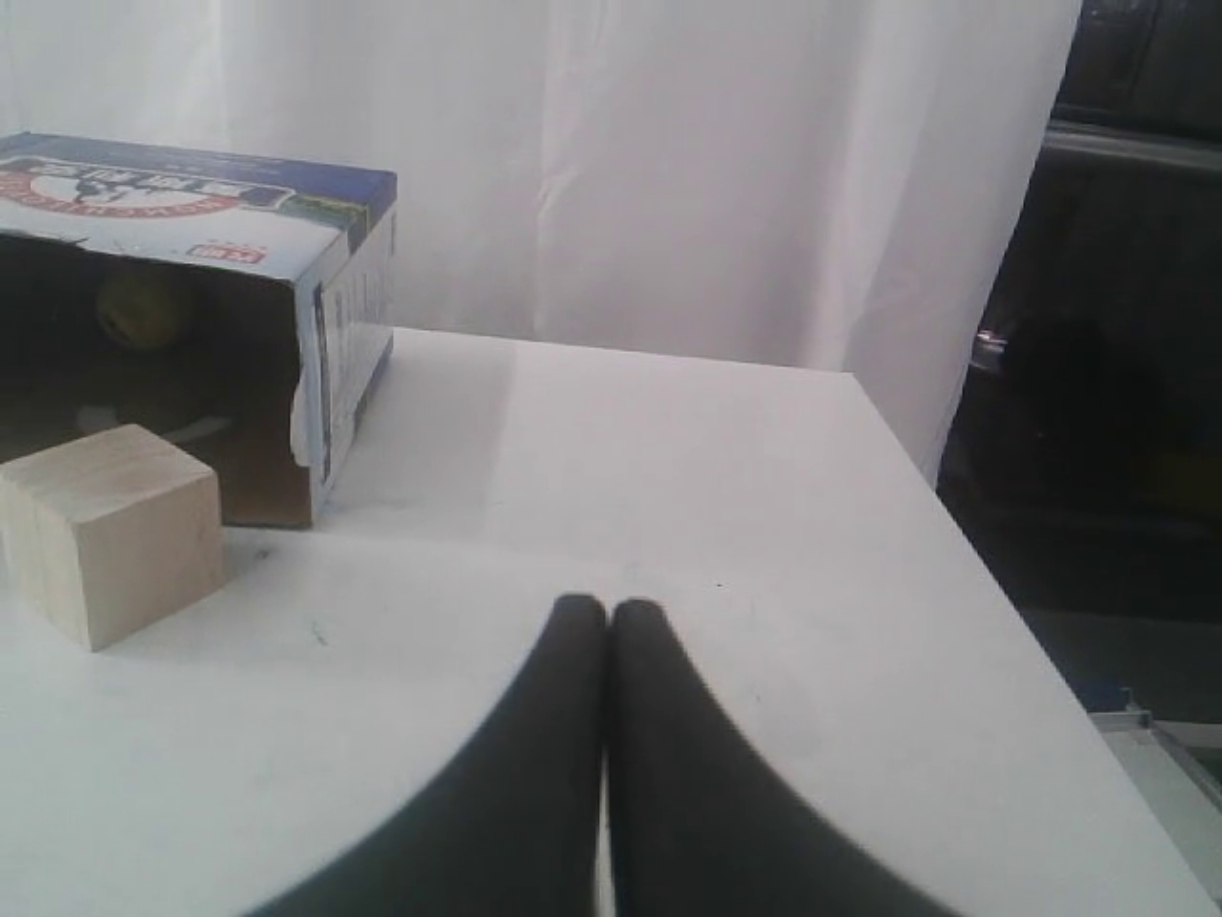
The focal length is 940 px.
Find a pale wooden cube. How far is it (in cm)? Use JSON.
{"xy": [107, 528], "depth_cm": 36.6}
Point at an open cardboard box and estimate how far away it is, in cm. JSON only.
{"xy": [348, 337], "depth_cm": 51.5}
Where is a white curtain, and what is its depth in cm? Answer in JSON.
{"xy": [669, 153], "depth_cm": 77.0}
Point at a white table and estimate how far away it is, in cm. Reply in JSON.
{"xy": [686, 459], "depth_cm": 59.1}
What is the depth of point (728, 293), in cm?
83.0
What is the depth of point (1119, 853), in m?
0.344
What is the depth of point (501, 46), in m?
0.721
